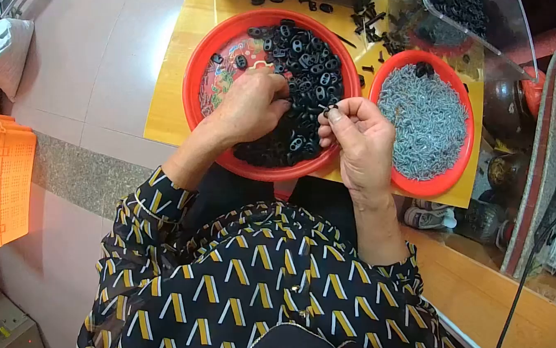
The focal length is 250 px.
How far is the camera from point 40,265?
834 millimetres

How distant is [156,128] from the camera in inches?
13.57

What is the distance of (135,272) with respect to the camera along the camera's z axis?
0.729ft

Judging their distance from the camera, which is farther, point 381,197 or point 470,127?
point 470,127

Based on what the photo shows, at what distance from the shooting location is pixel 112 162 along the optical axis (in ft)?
2.72

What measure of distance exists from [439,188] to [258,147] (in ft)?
1.05

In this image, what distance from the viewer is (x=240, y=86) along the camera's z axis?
266mm

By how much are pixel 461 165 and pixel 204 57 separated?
470 millimetres

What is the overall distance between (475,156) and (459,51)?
204mm

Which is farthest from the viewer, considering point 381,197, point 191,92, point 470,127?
point 470,127

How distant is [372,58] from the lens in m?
0.35

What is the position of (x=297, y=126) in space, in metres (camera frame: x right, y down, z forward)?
(0.027, -0.062, 0.330)

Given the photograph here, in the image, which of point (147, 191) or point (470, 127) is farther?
point (470, 127)

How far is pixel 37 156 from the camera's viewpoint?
0.81 meters

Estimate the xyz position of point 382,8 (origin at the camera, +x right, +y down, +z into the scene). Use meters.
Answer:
(0.187, -0.280, 0.342)

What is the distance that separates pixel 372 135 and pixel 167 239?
0.27 metres

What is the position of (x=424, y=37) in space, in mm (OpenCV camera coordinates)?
(262, -230, 342)

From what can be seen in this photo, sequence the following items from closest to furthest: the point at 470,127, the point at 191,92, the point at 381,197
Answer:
the point at 381,197 → the point at 191,92 → the point at 470,127

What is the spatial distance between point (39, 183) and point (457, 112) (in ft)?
5.09

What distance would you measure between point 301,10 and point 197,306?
0.41 m

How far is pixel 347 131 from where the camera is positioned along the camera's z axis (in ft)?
0.80

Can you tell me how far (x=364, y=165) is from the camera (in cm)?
23.9
